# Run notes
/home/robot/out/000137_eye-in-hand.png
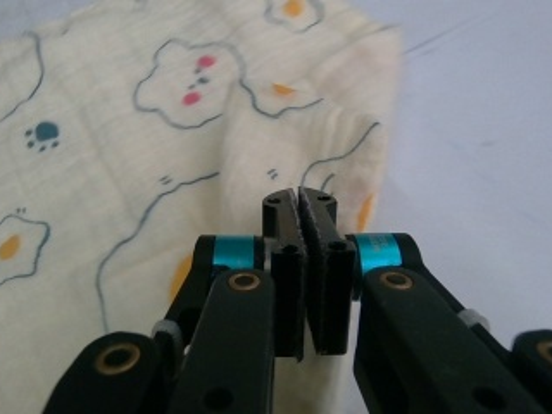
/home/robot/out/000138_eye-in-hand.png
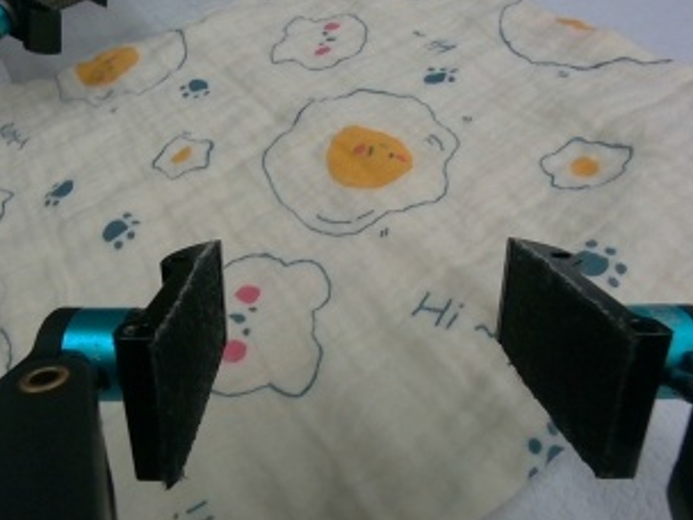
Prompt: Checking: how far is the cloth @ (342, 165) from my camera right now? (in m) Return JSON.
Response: {"answer_m": 0.20}

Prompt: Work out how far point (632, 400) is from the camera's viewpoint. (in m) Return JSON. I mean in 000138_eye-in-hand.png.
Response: {"answer_m": 0.07}

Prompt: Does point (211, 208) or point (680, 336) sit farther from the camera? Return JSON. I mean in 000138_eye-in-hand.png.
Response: {"answer": "point (211, 208)"}

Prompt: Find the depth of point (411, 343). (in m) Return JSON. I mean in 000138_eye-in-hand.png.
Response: {"answer_m": 0.15}

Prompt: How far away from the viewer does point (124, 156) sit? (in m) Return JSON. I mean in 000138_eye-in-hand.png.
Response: {"answer_m": 0.22}

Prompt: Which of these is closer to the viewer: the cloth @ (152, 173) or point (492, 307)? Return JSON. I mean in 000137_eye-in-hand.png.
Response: {"answer": "point (492, 307)"}

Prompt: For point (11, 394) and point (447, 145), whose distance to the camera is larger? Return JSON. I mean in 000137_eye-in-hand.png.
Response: {"answer": "point (447, 145)"}

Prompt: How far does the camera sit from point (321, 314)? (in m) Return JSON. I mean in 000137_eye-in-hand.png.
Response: {"answer_m": 0.08}

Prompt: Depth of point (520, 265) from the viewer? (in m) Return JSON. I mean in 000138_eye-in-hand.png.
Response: {"answer_m": 0.10}

